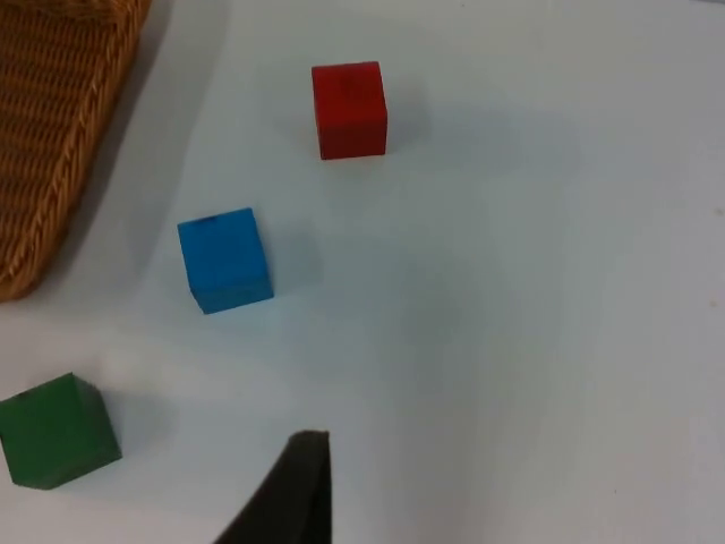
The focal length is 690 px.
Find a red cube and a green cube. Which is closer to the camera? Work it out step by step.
Red cube: at (351, 112), depth ~ 48.1 cm
Green cube: at (57, 431), depth ~ 40.3 cm
Comparison: 40.3 < 48.1
Answer: green cube
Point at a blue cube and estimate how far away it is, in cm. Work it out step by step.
Pixel: (222, 249)
Opposite edges: (213, 217), (236, 306)
Size in the image = sqrt((236 - 213)**2 + (306 - 217)**2) = 92 px
Physical size ~ 6.3 cm
Distance = focal length * physical size / size in the image = 690 * 6.3 / 92 = 47.2 cm
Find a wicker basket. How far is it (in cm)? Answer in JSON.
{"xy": [66, 50], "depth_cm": 54.2}
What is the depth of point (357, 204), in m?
0.510
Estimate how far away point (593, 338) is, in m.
0.476
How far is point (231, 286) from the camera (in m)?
0.441
